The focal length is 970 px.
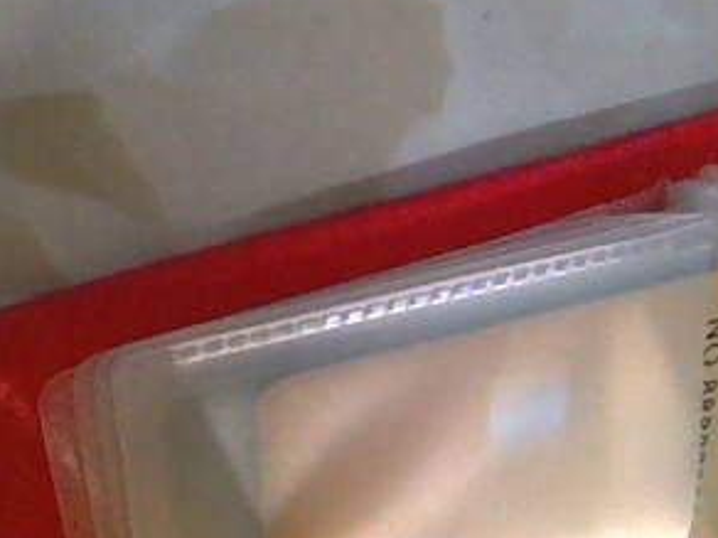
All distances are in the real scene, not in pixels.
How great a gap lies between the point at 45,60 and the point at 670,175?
0.210 ft

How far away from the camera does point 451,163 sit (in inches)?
3.51

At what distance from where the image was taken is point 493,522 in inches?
3.94

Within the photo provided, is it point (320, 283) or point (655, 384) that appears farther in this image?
point (655, 384)

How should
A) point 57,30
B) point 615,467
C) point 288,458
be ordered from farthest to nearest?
point 615,467
point 288,458
point 57,30

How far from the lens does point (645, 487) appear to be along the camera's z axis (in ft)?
0.360

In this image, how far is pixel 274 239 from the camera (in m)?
0.080

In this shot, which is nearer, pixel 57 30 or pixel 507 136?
pixel 57 30

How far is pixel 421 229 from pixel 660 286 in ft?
0.092

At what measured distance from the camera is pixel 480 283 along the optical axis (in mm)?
89

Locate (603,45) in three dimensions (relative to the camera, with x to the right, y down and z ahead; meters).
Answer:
(0.022, -0.021, 0.093)

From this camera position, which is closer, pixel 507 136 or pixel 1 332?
pixel 1 332

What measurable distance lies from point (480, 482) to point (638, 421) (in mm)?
19

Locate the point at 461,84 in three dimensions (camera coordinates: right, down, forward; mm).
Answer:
(9, -16, 86)

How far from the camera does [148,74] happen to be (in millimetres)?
70

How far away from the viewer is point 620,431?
10.4 centimetres

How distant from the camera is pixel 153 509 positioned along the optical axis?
81 millimetres

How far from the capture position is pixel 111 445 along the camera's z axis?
7.7 cm

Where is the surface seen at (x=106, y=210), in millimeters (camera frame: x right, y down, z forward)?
(-19, -4, 72)

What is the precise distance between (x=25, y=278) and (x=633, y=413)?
0.212ft

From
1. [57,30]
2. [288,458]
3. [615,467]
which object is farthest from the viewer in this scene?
[615,467]

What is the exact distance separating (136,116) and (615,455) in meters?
0.063
